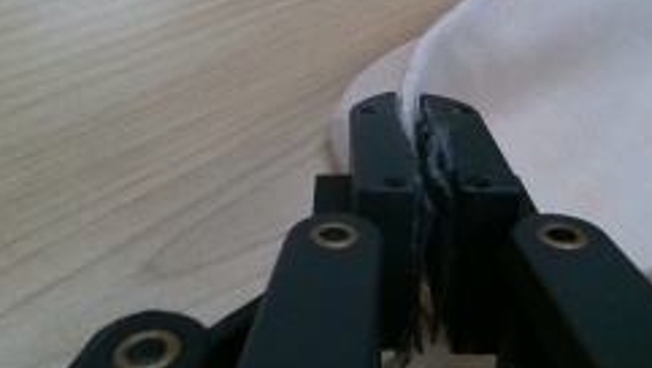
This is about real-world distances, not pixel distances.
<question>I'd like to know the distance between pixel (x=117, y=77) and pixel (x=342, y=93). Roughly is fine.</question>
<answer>2 inches</answer>
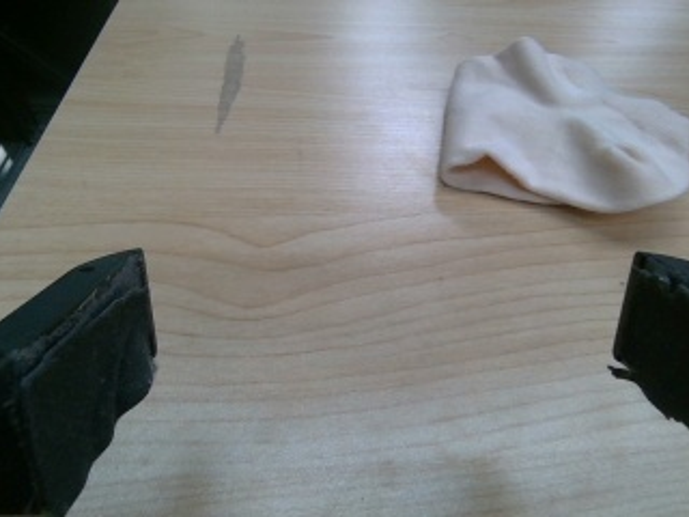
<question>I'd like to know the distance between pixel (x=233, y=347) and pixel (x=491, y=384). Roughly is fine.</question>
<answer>3 inches</answer>
